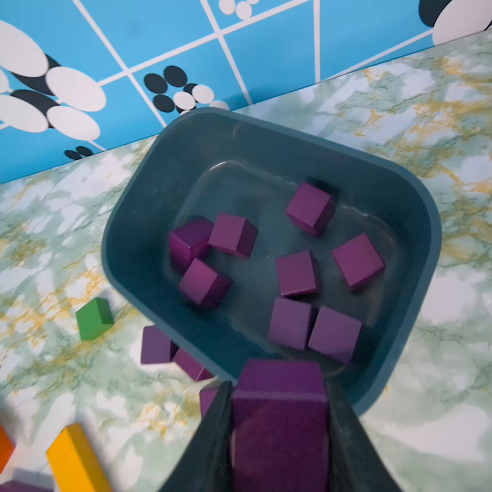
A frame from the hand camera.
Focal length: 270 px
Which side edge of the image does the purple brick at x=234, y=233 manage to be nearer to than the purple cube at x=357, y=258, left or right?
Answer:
Left.
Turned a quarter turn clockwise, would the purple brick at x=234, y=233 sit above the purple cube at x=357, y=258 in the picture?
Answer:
Yes.
